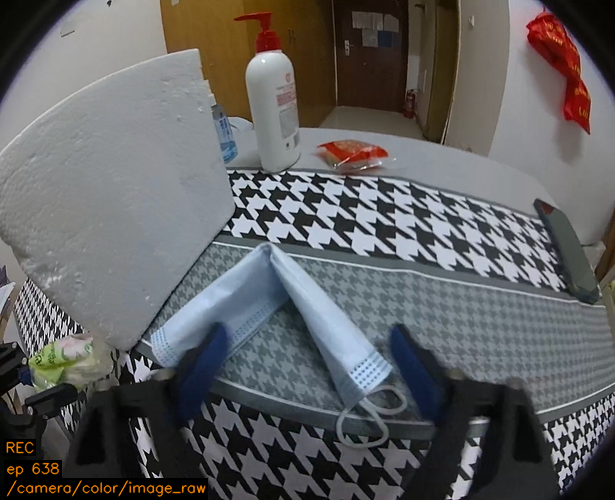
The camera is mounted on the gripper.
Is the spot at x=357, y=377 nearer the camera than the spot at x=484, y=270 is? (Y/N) Y
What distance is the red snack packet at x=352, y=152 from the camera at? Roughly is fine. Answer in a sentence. The range from the camera to the red snack packet at x=352, y=152 is 24 cm.
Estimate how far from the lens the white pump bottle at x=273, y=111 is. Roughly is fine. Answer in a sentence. The depth of the white pump bottle at x=273, y=111 is 21 cm.
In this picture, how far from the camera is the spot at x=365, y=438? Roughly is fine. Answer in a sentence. In this image, the depth of the spot at x=365, y=438 is roughly 10 cm.
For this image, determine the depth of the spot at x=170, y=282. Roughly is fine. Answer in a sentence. Measured from the camera, the spot at x=170, y=282 is 16 cm away.
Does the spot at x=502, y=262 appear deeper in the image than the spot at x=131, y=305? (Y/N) Y
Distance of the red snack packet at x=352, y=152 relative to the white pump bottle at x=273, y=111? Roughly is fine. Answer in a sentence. Taking depth into account, the white pump bottle at x=273, y=111 and the red snack packet at x=352, y=152 are 10 cm apart.
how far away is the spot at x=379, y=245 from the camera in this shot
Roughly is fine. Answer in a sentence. The range from the camera to the spot at x=379, y=245 is 18 cm.
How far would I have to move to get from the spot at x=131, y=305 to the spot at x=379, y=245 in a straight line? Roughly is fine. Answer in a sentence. Taking depth into account, the spot at x=131, y=305 and the spot at x=379, y=245 are 19 cm apart.
